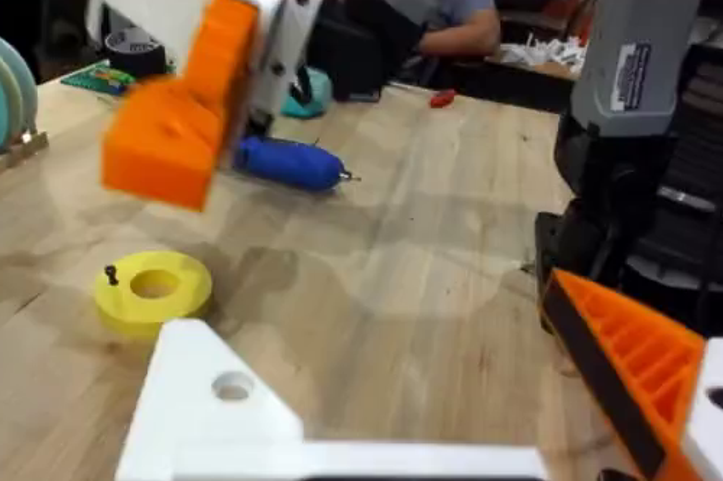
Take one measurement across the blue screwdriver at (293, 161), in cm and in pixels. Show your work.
Physical span: about 4.7 cm
Endpoints: (287, 184), (299, 142)
Apparent span = sqrt((299 - 287)^2 + (184 - 142)^2) = 44 px
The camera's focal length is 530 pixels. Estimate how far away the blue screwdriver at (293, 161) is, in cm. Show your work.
Depth = focal length * physical span / apparent span = 530 * 4.7 / 44 = 56.6 cm
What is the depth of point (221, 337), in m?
0.391
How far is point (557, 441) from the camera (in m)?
0.346
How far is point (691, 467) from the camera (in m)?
0.133
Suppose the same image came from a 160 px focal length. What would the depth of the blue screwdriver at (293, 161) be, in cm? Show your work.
Depth = focal length * physical span / apparent span = 160 * 4.7 / 44 = 17.1 cm
